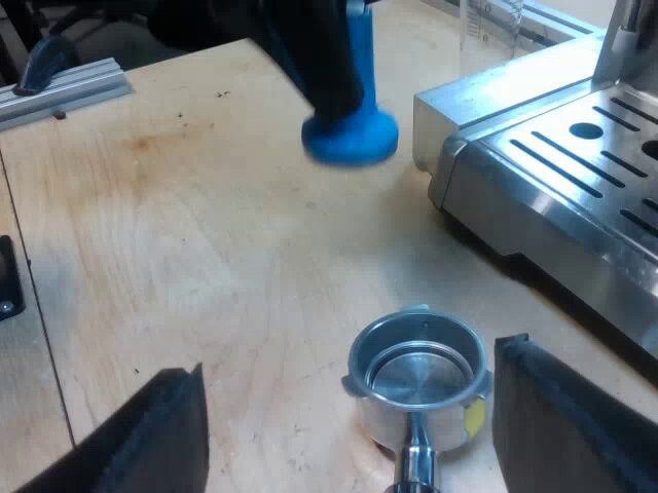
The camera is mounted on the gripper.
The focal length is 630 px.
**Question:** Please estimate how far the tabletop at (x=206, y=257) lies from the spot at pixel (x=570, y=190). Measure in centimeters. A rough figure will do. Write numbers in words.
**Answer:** twenty-one centimetres

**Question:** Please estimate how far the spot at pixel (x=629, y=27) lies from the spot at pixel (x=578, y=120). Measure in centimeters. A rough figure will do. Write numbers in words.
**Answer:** six centimetres

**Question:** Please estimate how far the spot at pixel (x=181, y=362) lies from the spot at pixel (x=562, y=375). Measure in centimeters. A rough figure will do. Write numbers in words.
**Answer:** twenty-six centimetres

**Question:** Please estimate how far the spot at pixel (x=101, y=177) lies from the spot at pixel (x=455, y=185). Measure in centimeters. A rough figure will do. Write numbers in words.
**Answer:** twenty-seven centimetres

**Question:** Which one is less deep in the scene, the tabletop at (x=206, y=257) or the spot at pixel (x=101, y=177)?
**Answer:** the tabletop at (x=206, y=257)

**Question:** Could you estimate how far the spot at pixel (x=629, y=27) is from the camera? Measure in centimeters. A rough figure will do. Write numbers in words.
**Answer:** thirty-seven centimetres

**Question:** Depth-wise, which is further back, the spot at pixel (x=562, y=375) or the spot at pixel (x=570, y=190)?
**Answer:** the spot at pixel (x=570, y=190)

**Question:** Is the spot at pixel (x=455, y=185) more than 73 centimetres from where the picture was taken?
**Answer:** no

